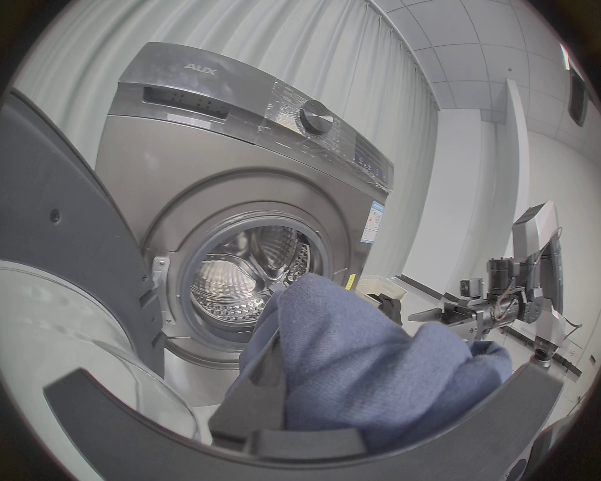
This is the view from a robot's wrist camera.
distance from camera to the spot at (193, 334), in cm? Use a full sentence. In camera coordinates, the spot at (193, 334) has a depth of 25.4 cm.
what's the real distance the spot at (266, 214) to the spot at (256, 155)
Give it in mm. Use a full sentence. Measured in 3D, the distance from the spot at (266, 214) to the spot at (256, 155) is 92 mm.
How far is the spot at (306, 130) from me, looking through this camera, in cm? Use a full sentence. The depth of the spot at (306, 130) is 23.0 cm.
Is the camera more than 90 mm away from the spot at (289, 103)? yes
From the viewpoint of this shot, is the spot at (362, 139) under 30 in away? yes
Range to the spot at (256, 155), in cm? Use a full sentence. In camera coordinates, the spot at (256, 155) has a depth of 21.4 cm.
